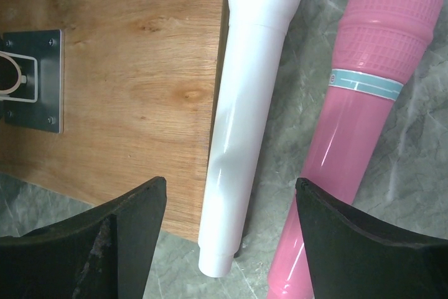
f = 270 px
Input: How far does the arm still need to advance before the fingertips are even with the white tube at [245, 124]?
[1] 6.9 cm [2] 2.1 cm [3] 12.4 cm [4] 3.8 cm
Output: [4]
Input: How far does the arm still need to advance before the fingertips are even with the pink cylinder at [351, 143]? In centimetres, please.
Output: 0.7 cm
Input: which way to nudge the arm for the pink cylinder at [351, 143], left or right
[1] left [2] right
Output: [2]
